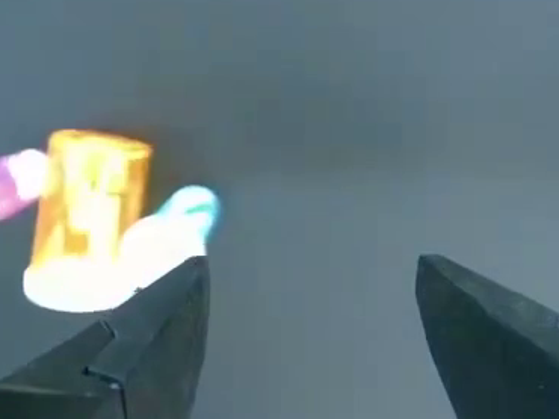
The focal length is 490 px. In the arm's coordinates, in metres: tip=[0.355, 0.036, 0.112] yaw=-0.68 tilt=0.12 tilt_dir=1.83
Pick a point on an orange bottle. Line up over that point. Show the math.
Orange bottle: at (92, 209)
Where the gripper would land: (327, 163)
Offset right in the image ≈ -0.095 m
Offset up in the image ≈ -0.013 m
Image right, in the arm's axes = (cos(yaw), sin(yaw)) = (cos(-0.68), sin(-0.68)) = (0.778, -0.629)
Image up, in the arm's axes = (-sin(yaw), cos(yaw)) = (0.629, 0.778)
Move = offset right · image right + offset up · image up = -0.095 · (0.778, -0.629) + (-0.013) · (0.629, 0.778) = (-0.082, 0.050) m
Goal = tip + move = (0.355, 0.036) + (-0.082, 0.050) = (0.273, 0.086) m
Length of the move = √((-0.082)² + 0.050²) = 0.096 m
Lined up to begin with (within 0.02 m)? 0.096 ≥ 0.02, so no
